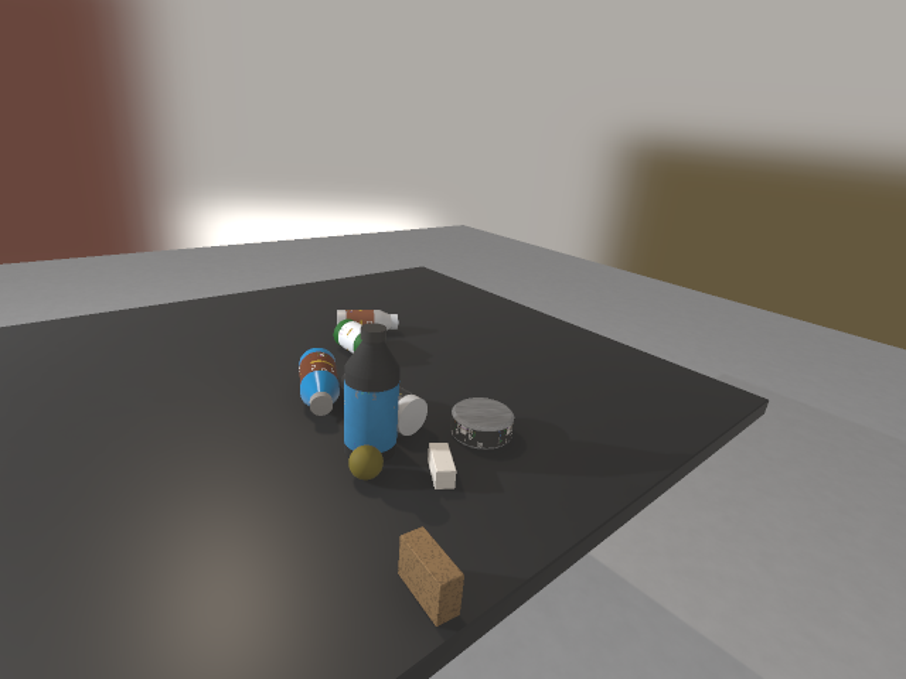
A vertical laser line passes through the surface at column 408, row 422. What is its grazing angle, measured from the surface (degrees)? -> 0 degrees
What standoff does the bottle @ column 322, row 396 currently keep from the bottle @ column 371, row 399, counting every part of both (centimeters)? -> 4.8 cm
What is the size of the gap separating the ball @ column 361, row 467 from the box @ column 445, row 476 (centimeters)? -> 5.8 cm
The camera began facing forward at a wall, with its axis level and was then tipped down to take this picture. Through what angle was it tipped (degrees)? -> 22 degrees
